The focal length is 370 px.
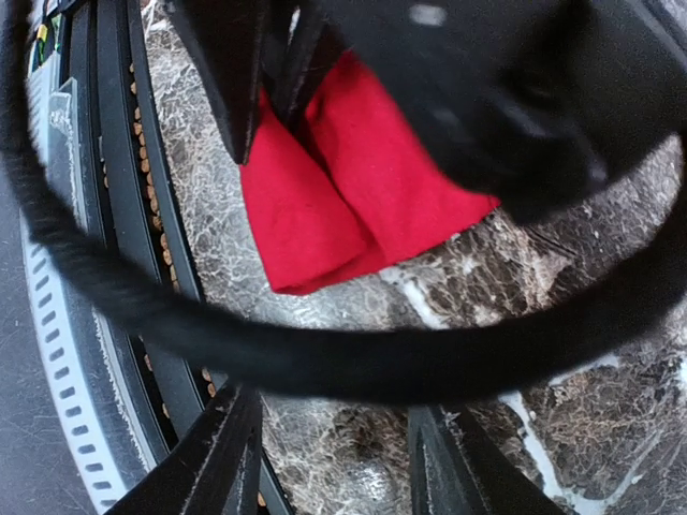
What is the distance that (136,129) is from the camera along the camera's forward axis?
17.1 centimetres

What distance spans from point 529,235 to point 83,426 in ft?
0.748

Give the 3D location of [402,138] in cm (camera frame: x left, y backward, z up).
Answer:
(-2.3, -11.7, 4.0)

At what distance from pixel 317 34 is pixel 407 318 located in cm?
9.4

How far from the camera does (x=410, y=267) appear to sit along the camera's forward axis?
0.126 m

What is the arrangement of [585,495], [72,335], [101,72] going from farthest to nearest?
[101,72], [72,335], [585,495]

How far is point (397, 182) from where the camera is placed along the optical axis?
11.6 cm

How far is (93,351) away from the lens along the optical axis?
153mm

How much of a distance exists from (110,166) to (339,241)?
0.139 meters

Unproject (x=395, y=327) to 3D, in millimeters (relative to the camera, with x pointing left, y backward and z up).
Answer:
(-22, -125, -24)

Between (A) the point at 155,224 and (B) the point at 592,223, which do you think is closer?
(B) the point at 592,223

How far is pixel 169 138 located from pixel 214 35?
0.101 meters

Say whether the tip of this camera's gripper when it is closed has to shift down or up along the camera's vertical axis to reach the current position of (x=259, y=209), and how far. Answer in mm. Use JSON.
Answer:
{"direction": "up", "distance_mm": 46}

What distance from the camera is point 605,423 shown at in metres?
0.102

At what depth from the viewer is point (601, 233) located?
4.34 inches

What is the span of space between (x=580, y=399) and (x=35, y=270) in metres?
0.279

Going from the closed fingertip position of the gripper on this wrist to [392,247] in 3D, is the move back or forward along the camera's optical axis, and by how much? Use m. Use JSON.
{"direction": "forward", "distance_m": 0.038}

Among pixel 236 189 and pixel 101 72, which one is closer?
pixel 236 189

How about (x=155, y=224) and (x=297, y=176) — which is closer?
(x=297, y=176)

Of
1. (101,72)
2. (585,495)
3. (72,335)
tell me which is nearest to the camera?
(585,495)

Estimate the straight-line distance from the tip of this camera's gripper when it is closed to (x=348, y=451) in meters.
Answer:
0.060

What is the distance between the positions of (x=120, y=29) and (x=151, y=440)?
0.820 feet

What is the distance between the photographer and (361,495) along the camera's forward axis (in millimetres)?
120

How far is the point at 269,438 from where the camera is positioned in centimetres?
13.1

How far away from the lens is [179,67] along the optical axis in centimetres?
16.5

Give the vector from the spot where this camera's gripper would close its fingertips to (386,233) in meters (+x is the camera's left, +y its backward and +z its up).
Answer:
(-0.016, -0.037, 0.038)

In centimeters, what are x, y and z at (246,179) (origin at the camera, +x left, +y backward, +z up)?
(2.9, -12.0, 2.7)
